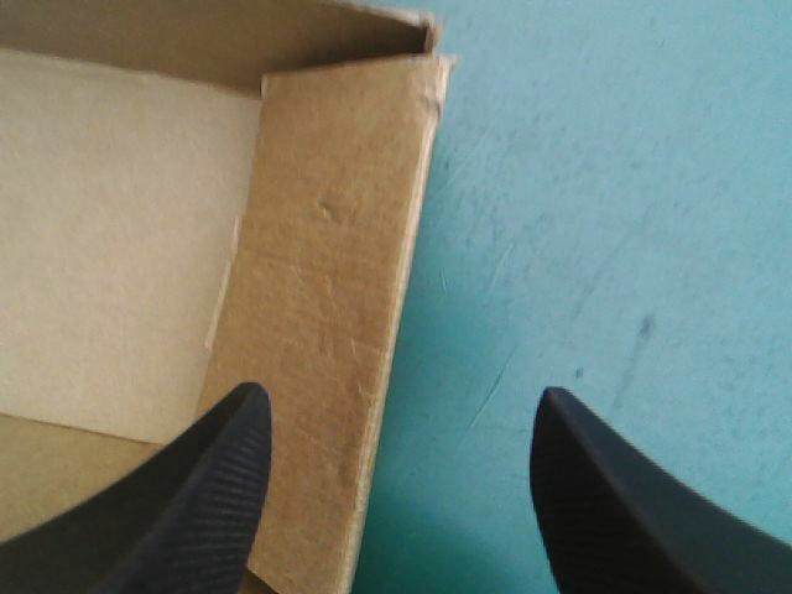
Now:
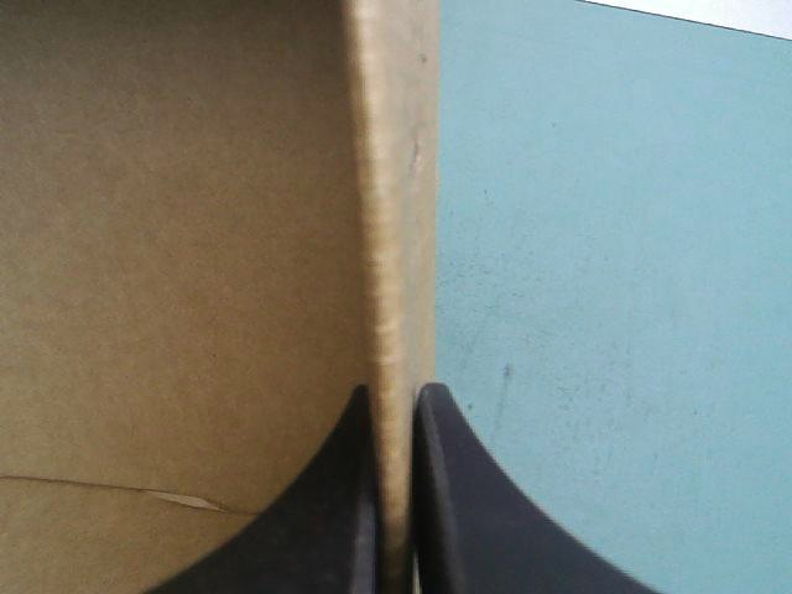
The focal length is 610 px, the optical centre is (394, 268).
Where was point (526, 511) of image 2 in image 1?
on the gripper
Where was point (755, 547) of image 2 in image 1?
out of view
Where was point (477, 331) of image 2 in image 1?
[605, 258]
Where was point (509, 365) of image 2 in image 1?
[649, 317]
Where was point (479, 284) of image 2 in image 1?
[620, 180]
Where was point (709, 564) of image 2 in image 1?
out of view
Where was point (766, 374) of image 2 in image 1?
out of view
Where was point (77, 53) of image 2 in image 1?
out of view
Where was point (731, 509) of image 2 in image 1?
out of view
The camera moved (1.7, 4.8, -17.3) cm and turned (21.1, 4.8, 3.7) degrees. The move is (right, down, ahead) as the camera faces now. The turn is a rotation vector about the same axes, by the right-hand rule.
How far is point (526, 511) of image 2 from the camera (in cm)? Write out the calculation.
Match in image 1: it moves with the camera, so can't triangulate
Depth ≈ 7.7 cm
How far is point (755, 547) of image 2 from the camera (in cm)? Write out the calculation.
Match in image 1: out of view, so can't triangulate
Depth ≈ 39.8 cm
